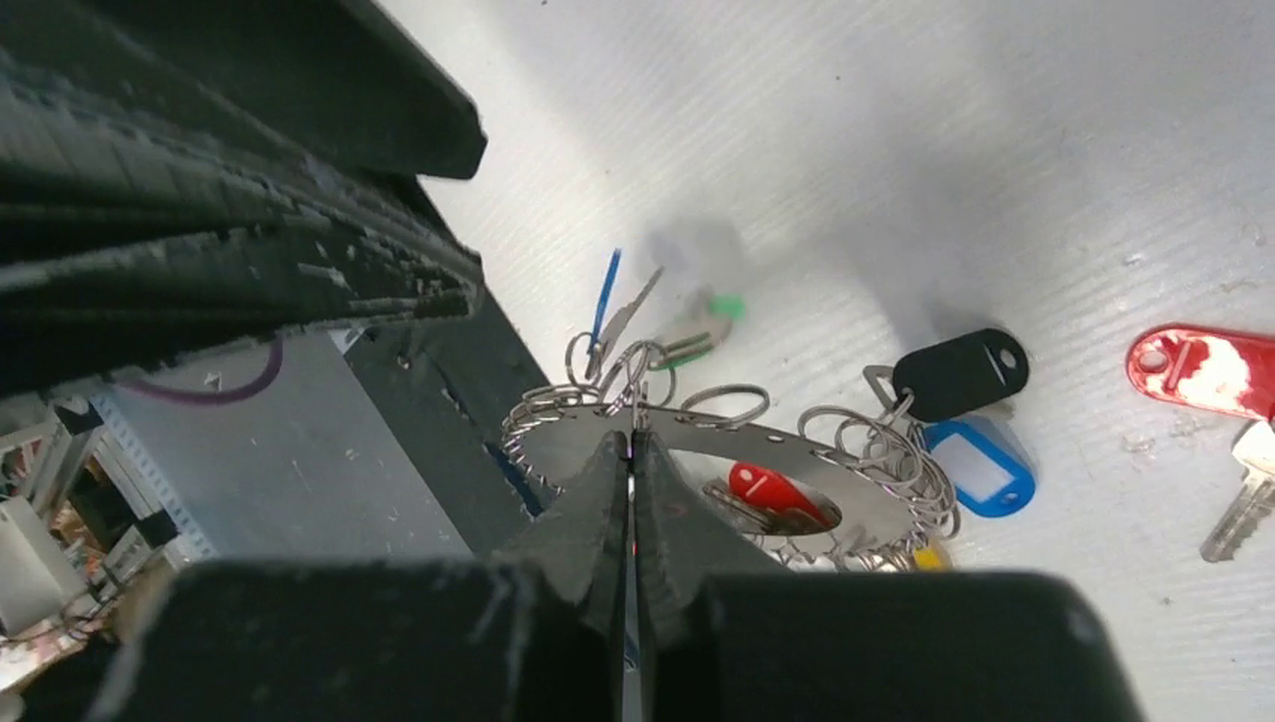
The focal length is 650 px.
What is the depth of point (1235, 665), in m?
0.200
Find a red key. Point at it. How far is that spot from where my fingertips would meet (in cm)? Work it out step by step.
Where the fingertips would meet: pixel (632, 444), depth: about 14.9 cm
Red key: pixel (1197, 367), depth: about 17.8 cm
Ahead = object depth - fingertip depth = 17.8 - 14.9 = 2.9 cm
Right of the fingertips: about 15.6 cm
Down from the fingertips: about -1.8 cm
Straight-line distance = sqrt(ahead^2 + right^2 + down^2) = sqrt(2.9^2 + 15.6^2 + (-1.8)^2) = 16.0 cm
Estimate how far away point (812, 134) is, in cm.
20.6
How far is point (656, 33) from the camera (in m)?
0.218
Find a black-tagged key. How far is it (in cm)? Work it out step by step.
Position in the image: (967, 372)
Edges: (949, 341), (972, 409)
Apparent size = sqrt((972 - 949)^2 + (409 - 341)^2) = 72 px
True size: about 2.2 cm
Depth = focal length * true size / apparent size = 650 * 2.2 / 72 = 19.9 cm
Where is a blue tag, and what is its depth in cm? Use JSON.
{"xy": [994, 482], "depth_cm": 21.5}
